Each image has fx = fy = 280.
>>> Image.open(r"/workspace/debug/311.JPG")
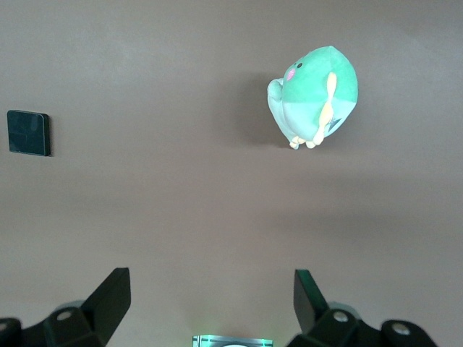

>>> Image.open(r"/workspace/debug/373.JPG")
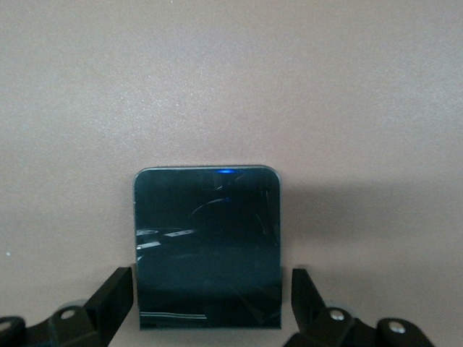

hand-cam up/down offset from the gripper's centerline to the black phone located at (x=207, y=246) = 3cm up
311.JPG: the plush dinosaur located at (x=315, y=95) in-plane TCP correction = 12cm to the right; 14cm up
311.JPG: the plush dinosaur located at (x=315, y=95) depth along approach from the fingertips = 21cm
